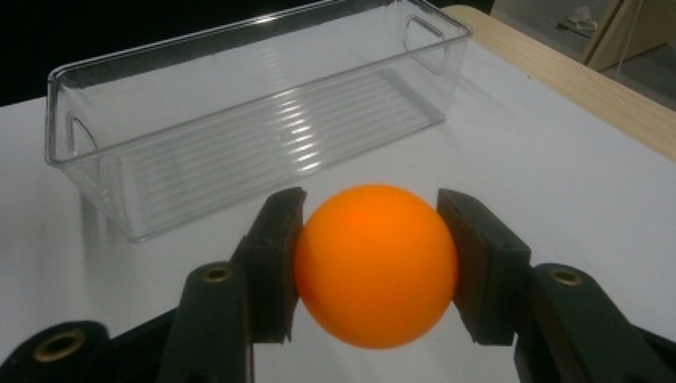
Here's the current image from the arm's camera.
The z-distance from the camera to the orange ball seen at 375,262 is 6 cm.
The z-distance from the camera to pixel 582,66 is 37 cm.
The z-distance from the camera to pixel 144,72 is 24 cm.
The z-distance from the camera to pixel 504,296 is 7 cm.
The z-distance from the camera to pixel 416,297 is 6 cm.
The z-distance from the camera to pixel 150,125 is 27 cm.
